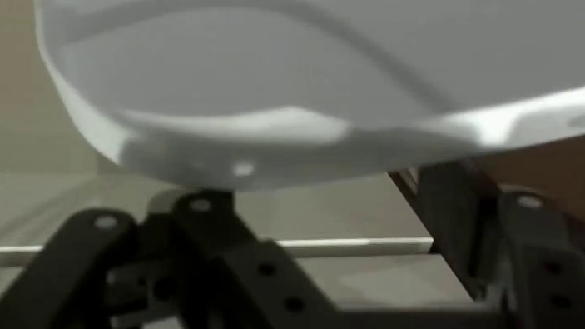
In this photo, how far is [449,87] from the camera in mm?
139

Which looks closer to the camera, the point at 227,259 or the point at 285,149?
the point at 227,259

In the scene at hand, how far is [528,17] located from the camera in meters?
0.162

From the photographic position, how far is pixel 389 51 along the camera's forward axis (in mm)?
149

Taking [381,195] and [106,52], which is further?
[381,195]

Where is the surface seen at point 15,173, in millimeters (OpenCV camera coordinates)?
(-146, 5, 309)

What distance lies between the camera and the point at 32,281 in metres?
0.097

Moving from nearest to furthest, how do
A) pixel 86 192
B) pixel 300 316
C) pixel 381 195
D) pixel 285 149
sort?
pixel 300 316 < pixel 285 149 < pixel 86 192 < pixel 381 195

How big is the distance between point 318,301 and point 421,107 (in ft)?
0.192

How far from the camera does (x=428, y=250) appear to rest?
1.119 feet

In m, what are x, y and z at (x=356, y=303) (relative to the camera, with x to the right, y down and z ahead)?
(0.028, 0.063, 0.293)

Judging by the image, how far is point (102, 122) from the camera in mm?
129

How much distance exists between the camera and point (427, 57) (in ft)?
0.484

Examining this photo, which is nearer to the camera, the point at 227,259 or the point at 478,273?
the point at 227,259

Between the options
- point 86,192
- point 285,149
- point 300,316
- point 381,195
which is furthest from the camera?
point 381,195

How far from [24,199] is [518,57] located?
242 mm

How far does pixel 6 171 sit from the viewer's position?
0.310 m

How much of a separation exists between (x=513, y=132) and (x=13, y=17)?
42.7 cm

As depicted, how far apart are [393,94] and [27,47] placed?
36.5 centimetres

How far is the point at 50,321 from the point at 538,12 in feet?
0.454

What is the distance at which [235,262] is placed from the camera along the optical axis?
9.9 cm

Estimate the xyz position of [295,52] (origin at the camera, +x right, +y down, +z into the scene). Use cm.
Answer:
(0.1, -2.7, 14.8)
